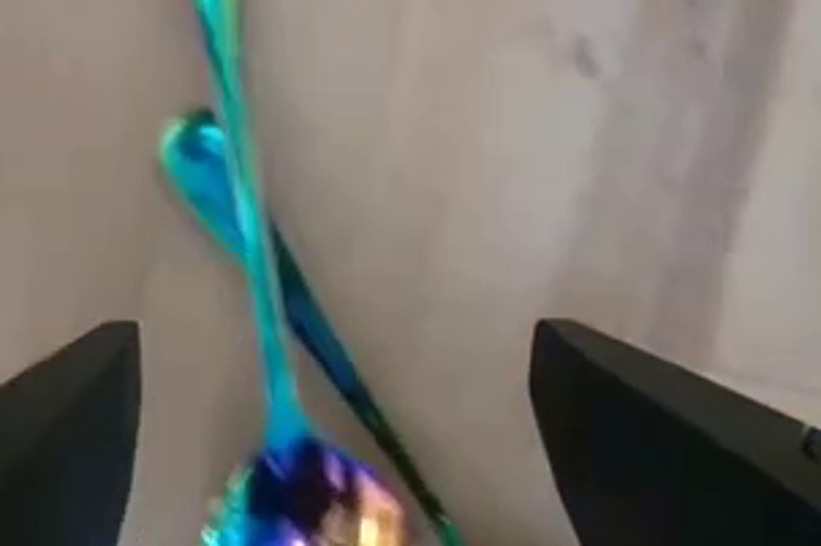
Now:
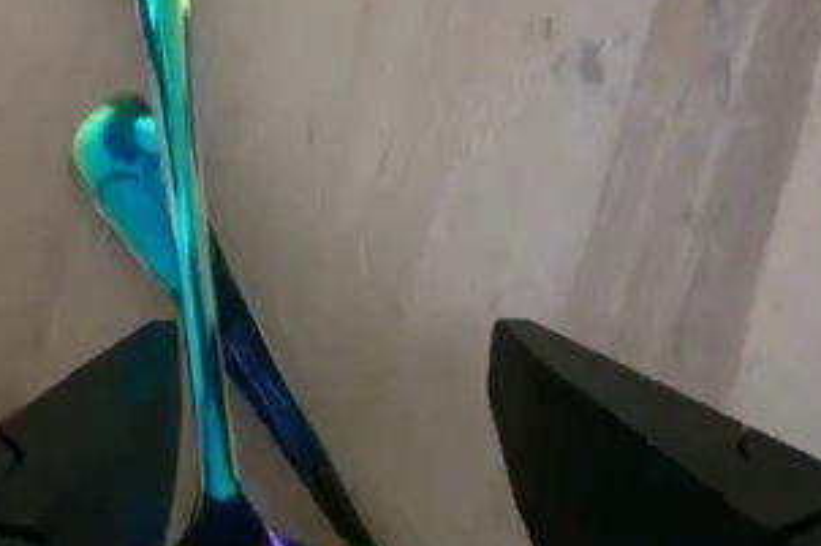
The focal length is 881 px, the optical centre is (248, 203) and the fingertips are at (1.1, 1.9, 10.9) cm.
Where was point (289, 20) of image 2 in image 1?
[328, 35]
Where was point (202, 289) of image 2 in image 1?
[264, 258]
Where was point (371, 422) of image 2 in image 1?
[407, 360]
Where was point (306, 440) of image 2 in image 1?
[353, 375]
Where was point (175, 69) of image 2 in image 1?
[235, 87]
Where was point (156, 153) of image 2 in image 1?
[221, 155]
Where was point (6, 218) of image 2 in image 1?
[107, 208]
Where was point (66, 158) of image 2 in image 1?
[151, 159]
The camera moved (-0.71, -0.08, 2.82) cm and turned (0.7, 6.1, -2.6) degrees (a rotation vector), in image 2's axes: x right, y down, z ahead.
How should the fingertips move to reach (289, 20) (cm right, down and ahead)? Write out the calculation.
Match in image 1: (328, 35)
Lens distortion: small
Without the rotation = (328, 35) rotated by (-0.7, -6.1, 2.6) degrees = (241, 49)
Shift in x = 241 − 289 = -48 px
Pixels from centre = 241 − 248 = -7 px
Depth = (focal length × move right − pixels from centre × move ahead) ÷ shift = (881 × (-0.71) − (-7) × 2.82) ÷ (-48) = (-625.51 − (-19.74)) ÷ (-48) = -605.77 ÷ (-48) = 12.6 cm
Right of the camera = (x − centre x) × depth ÷ focal length = (289 − 248) × 12.6 ÷ 881 = 0.6 cm
Down from the camera = (y − centre y) × depth ÷ focal length = (20 − 203) × 12.6 ÷ 881 = -2.6 cm
Offset = (right, down, depth) − fingertips = (0.6, -2.6, 12.6) − (1.1, 1.9, 10.9) = (-0.5, -4.5, 1.7) cm
Would closing now pinch that exact spot? no
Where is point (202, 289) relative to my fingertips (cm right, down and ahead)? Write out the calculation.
Match in image 1: (264, 258)
Lens distortion: small
Without the rotation = (264, 258) rotated by (-0.7, -6.1, 2.6) degrees = (167, 268)
Shift in x = 167 − 202 = -35 px
Pixels from centre = 167 − 248 = -81 px
Depth = (focal length × move right − pixels from centre × move ahead) ÷ shift = (881 × (-0.71) − (-81) × 2.82) ÷ (-35) = (-625.51 − (-228.42)) ÷ (-35) = -397.09 ÷ (-35) = 11.3 cm
Right of the camera = (x − centre x) × depth ÷ focal length = (202 − 248) × 11.3 ÷ 881 = -0.6 cm
Down from the camera = (y − centre y) × depth ÷ focal length = (289 − 203) × 11.3 ÷ 881 = 1.1 cm
Offset = (right, down, depth) − fingertips = (-0.6, 1.1, 11.3) − (1.1, 1.9, 10.9) = (-1.7, -0.8, 0.4) cm
Would closing now pinch that exact spot? maybe
